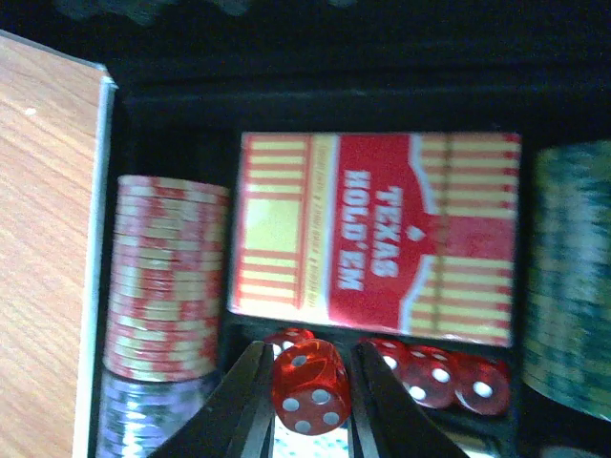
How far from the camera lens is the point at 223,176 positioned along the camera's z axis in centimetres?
14.4

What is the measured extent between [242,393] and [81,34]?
128mm

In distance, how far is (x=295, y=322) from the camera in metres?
0.130

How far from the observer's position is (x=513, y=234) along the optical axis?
0.111 meters

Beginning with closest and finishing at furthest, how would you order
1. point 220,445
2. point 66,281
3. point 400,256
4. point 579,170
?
point 220,445 → point 579,170 → point 400,256 → point 66,281

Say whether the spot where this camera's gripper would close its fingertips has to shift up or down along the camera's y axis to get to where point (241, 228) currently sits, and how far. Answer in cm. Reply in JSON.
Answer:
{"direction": "up", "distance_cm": 3.4}

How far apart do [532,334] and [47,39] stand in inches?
6.81

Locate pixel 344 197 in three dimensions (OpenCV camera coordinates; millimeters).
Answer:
(13, -10, 124)

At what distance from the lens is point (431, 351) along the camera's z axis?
0.408ft

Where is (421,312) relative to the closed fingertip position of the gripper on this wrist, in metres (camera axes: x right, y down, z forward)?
(0.035, -0.007, 0.022)

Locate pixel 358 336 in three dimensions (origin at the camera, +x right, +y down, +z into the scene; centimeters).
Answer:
(1.8, 3.8, 13.1)

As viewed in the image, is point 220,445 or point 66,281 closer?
point 220,445

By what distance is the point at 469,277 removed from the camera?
114 millimetres

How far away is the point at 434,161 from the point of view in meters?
0.117

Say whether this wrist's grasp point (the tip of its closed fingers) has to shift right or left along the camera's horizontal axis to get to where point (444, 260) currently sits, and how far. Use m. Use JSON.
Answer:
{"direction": "right", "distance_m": 0.042}

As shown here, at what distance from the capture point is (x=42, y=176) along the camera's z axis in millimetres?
191

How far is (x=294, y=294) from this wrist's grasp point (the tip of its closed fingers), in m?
0.035

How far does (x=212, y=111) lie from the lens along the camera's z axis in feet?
0.431

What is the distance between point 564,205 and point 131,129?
15.0 centimetres

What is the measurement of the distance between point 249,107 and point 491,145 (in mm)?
78

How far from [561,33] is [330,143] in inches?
2.71

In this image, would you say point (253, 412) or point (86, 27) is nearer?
point (253, 412)

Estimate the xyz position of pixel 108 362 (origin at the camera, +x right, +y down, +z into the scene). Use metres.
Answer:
(-0.068, 0.046, 0.128)

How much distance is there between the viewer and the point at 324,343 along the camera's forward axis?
0.302ft

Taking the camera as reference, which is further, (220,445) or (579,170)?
(579,170)

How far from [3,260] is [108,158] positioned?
108 millimetres

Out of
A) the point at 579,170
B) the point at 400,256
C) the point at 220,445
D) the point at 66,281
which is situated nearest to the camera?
the point at 220,445
